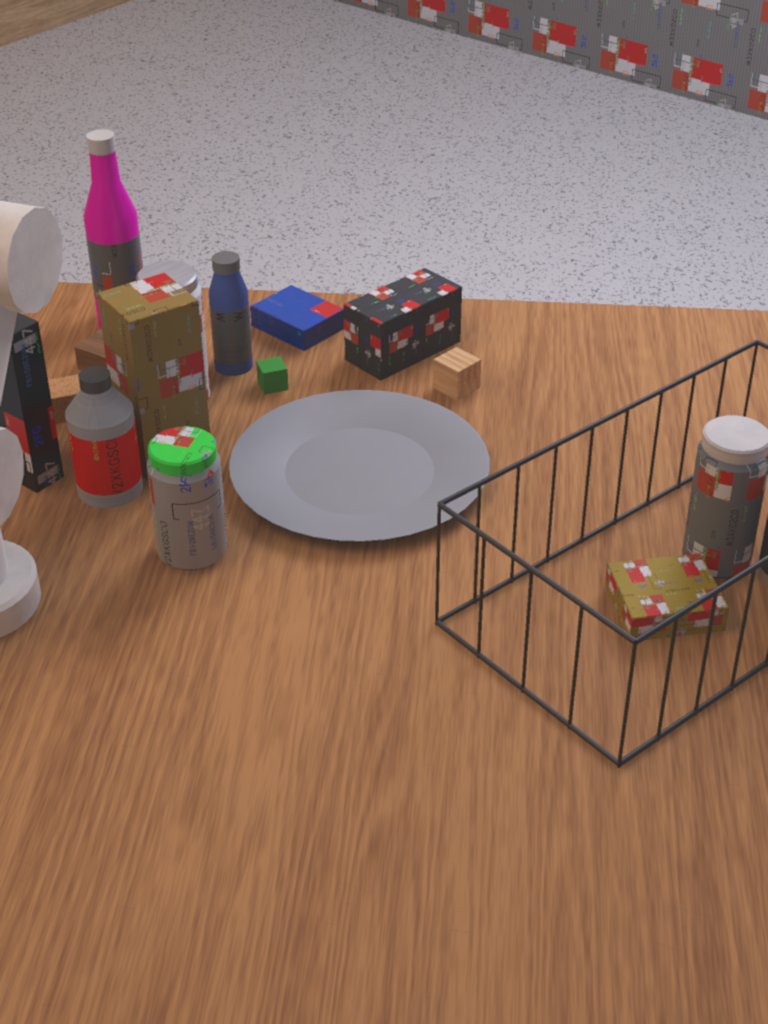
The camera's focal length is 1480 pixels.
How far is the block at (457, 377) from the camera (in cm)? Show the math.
Physical span ≈ 5.9 cm
Endpoints: (457, 347), (457, 399)
Apparent span = 399 - 347 = 52 px
Distance = focal length × physical span / apparent span = 1480 × 5.9 / 52 = 167.9 cm
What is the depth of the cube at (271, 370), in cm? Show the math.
Physical span ≈ 3.8 cm
Endpoints: (269, 358), (275, 392)
Apparent span = √((275 - 269)² + (392 - 358)²) = 35 px
Distance = focal length × physical span / apparent span = 1480 × 3.8 / 35 = 160.7 cm
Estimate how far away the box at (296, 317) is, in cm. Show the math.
Physical span ≈ 9.6 cm
Endpoints: (260, 301), (334, 334)
Apparent span = √((334 - 260)² + (334 - 301)²) = 81 px
Distance = focal length × physical span / apparent span = 1480 × 9.6 / 81 = 175.4 cm
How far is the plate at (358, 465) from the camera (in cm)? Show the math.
Physical span ≈ 25.9 cm
Endpoints: (229, 465), (488, 465)
Apparent span = 488 - 229 = 259 px
Distance = focal length × physical span / apparent span = 1480 × 25.9 / 259 = 148.0 cm
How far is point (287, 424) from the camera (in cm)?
155.2
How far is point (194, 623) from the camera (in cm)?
132.1
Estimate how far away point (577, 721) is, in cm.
122.3
